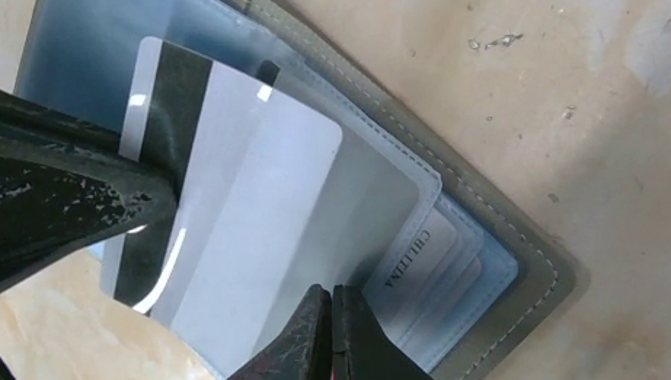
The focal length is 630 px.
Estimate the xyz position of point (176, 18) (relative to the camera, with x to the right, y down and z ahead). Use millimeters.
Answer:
(-39, -42, 158)

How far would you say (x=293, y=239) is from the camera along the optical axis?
0.156 metres

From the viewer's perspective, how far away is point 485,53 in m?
0.132

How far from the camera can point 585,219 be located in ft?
0.412

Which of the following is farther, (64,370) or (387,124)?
(64,370)

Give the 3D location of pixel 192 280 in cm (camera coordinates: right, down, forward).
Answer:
(-4.0, 2.5, 17.7)

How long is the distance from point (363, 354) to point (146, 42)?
9.5cm

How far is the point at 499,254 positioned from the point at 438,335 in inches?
0.97

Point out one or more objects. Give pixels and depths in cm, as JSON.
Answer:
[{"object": "card", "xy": [239, 200], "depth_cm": 16.2}]

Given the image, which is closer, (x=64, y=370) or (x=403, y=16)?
(x=403, y=16)

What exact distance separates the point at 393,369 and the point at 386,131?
0.217 feet

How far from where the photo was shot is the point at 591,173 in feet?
0.405

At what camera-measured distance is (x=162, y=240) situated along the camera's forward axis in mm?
177

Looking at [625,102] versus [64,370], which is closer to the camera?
[625,102]

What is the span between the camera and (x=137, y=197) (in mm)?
162

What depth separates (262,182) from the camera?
156 mm

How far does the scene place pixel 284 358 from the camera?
0.319 ft

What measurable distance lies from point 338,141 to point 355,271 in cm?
3.1
